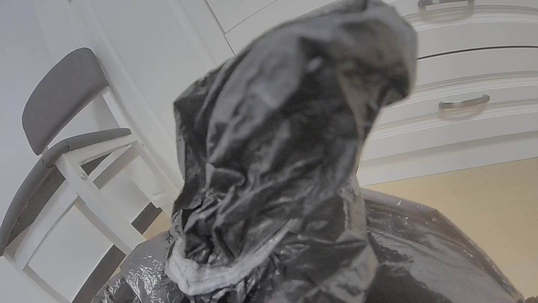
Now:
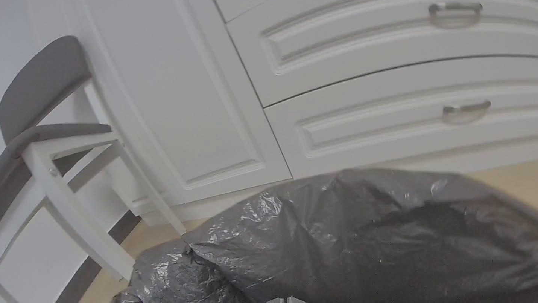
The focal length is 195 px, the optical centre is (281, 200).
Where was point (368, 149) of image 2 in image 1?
[365, 146]
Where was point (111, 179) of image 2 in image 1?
[133, 174]
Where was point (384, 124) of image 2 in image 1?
[379, 122]
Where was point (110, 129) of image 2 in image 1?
[129, 132]
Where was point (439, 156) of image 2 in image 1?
[438, 152]
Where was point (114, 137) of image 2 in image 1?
[133, 139]
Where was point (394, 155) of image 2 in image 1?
[391, 151]
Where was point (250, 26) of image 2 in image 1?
[247, 35]
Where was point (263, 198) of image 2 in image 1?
moved
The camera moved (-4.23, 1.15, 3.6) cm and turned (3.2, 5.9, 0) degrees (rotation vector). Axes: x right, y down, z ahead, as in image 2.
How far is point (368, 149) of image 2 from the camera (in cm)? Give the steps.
In image 1: (365, 146)
Lens distortion: too large to triangulate
Depth by eye: about 38.2 cm
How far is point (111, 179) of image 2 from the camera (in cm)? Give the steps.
In image 1: (133, 174)
Lens distortion: too large to triangulate
Depth by eye: about 65.3 cm
